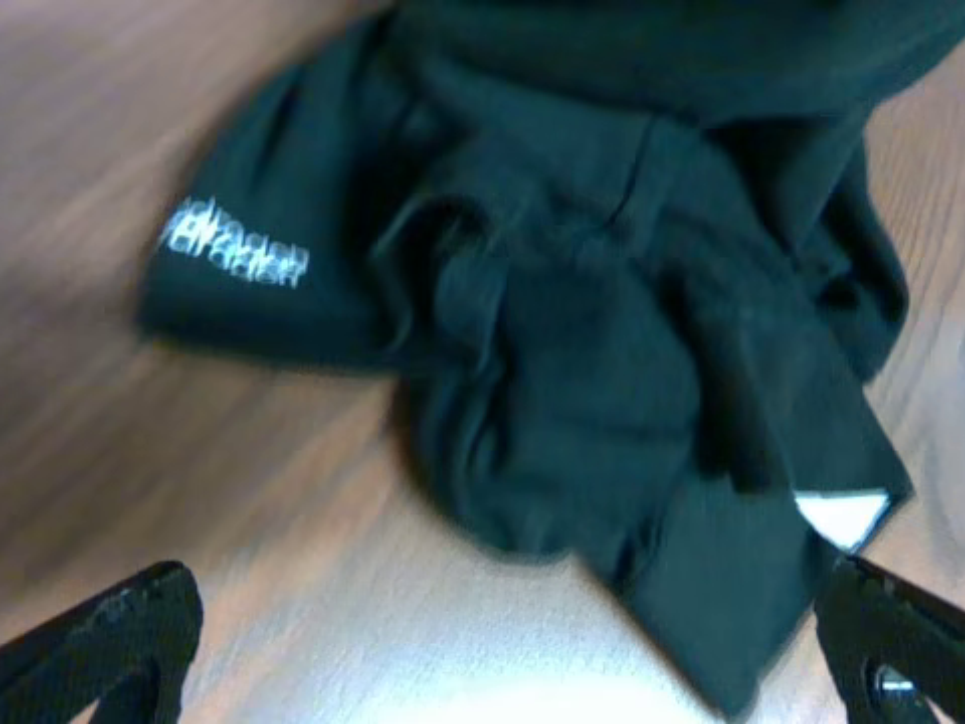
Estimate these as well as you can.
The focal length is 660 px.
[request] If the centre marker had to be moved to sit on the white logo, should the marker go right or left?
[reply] left
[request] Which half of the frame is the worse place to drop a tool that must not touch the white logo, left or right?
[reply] left
